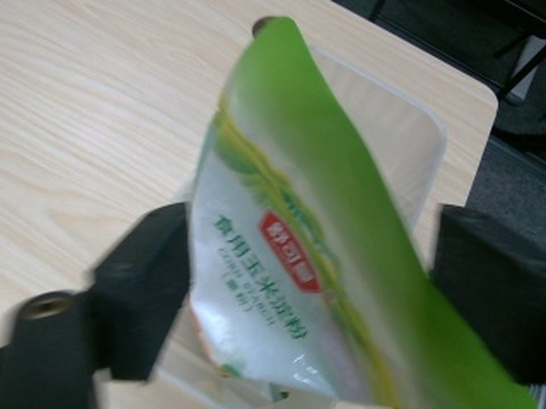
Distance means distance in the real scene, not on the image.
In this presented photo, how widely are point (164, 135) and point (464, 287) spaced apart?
0.961ft

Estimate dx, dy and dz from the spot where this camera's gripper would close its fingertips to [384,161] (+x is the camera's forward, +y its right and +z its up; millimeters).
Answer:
(213, 88, 45)

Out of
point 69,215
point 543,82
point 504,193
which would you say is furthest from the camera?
point 543,82

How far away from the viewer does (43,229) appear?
0.935 ft

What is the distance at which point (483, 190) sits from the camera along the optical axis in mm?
1121

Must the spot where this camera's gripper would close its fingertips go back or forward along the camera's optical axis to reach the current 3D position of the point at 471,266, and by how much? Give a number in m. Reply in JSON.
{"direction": "back", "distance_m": 0.031}

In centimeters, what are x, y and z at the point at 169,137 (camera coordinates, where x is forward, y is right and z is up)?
(32.8, -9.1, 5.9)

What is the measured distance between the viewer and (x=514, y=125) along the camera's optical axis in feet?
4.010

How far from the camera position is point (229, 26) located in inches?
15.14

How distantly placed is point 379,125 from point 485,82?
4.008 ft

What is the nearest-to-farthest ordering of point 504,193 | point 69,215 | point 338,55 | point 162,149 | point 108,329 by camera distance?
point 108,329 → point 69,215 → point 162,149 → point 338,55 → point 504,193

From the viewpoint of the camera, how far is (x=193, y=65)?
0.360 meters

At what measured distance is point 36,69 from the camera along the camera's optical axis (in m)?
0.334

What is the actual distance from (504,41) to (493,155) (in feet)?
1.668

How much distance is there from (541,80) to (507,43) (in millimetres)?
186

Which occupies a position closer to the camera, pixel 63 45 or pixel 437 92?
pixel 63 45

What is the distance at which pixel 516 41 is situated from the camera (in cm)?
130.8

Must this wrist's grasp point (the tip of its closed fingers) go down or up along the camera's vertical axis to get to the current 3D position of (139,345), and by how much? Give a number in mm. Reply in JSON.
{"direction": "down", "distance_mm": 19}

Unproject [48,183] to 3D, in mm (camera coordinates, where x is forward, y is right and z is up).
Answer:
(299, -180, 17)

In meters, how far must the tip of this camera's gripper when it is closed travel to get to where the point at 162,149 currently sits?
0.243

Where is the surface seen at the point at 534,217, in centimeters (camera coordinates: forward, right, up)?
(111.7, 80.4, -3.9)

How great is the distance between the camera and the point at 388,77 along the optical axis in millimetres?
391

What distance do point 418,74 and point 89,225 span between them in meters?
0.358

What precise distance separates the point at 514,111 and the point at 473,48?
27.6 cm

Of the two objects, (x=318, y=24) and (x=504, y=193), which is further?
(x=504, y=193)

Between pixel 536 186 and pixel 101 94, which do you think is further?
pixel 536 186

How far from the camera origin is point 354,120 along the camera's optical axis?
0.311 metres
